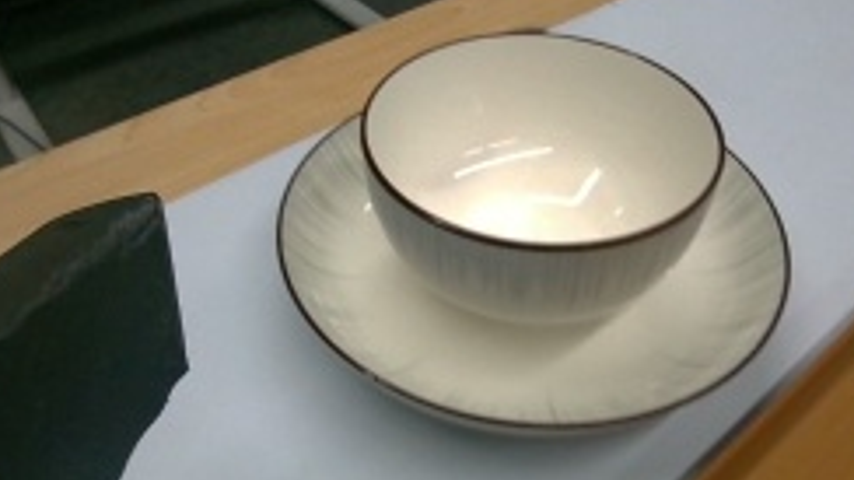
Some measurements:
Operator: Does the width of the bowl near 540,145 exceed 0.2 meters? Reply YES or NO.
Robot: NO
Operator: Which sits in front relative to the camera, the shallow white plate near 502,376 or the bowl near 540,145? Reply in plain English.
Robot: In this photo, of the shallow white plate near 502,376 and the bowl near 540,145, the one closer to the camera is the shallow white plate.
